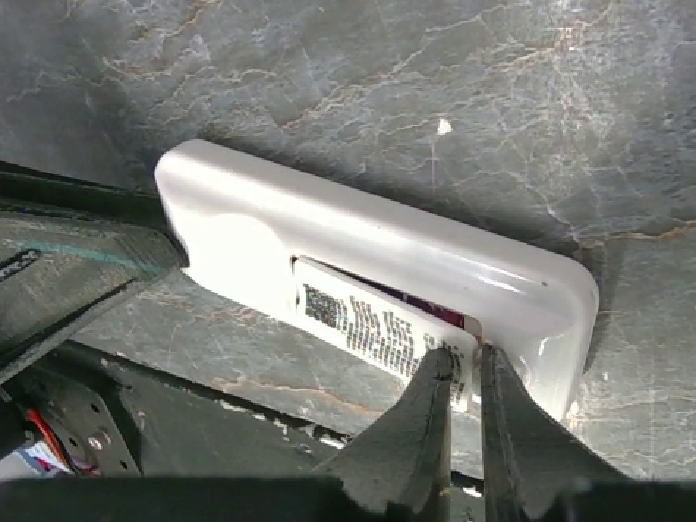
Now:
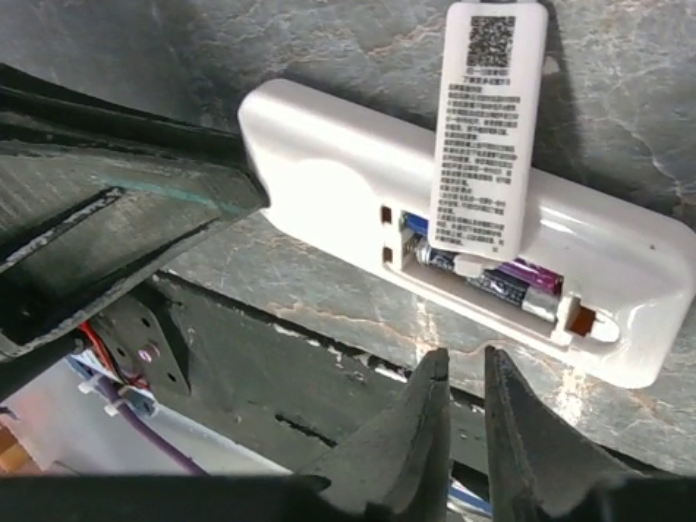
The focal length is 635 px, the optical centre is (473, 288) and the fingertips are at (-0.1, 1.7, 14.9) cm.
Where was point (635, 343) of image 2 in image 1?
[544, 379]
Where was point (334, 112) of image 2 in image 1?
[245, 168]
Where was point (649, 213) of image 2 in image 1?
[540, 251]
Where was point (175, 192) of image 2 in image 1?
[92, 254]
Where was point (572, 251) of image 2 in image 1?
[471, 291]
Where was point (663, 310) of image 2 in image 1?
[562, 344]
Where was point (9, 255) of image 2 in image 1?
out of view
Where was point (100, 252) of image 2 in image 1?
[17, 317]
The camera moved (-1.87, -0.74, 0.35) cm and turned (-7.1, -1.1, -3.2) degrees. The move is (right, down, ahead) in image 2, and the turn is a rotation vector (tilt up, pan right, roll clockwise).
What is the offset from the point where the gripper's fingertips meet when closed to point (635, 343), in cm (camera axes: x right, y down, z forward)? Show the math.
Same point in image 1: (544, 379)
Lens distortion: small
Without the rotation = (544, 379) rotated by (7.1, 1.1, 3.2) degrees = (553, 304)
Shift in x = 553 - 635 = -82 px
Pixels from centre = 553 - 473 = 80 px
Depth = (focal length * move right - pixels from centre * move ahead) / shift = (635 * (-1.87) - 80 * 0.35) / (-82) = (-1187.45 - 28) / (-82) = -1215.45 / (-82) = 14.8 cm
Right of the camera = (x - centre x) * depth / focal length = (635 - 473) * 14.8 / 635 = 3.8 cm
Down from the camera = (y - centre y) * depth / focal length = (343 - 288) * 14.8 / 635 = 1.3 cm
From the fingertips = (right, down, depth) - fingertips = (3.8, 1.3, 14.8) - (-0.1, 1.7, 14.9) = (3.9, -0.4, -0.1) cm
Between the fingers? maybe
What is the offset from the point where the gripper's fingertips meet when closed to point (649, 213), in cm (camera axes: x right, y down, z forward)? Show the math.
Same point in image 1: (540, 251)
Lens distortion: small
Without the rotation = (540, 251) rotated by (7.1, 1.1, 3.2) degrees = (558, 175)
Shift in x = 558 - 649 = -91 px
Pixels from centre = 558 - 473 = 85 px
Depth = (focal length * move right - pixels from centre * move ahead) / shift = (635 * (-1.87) - 85 * 0.35) / (-91) = (-1187.45 - 29.75) / (-91) = -1217.2 / (-91) = 13.4 cm
Right of the camera = (x - centre x) * depth / focal length = (649 - 473) * 13.4 / 635 = 3.7 cm
Down from the camera = (y - centre y) * depth / focal length = (213 - 288) * 13.4 / 635 = -1.6 cm
From the fingertips = (right, down, depth) - fingertips = (3.7, -1.6, 13.4) - (-0.1, 1.7, 14.9) = (3.8, -3.3, -1.5) cm
Between the fingers? no
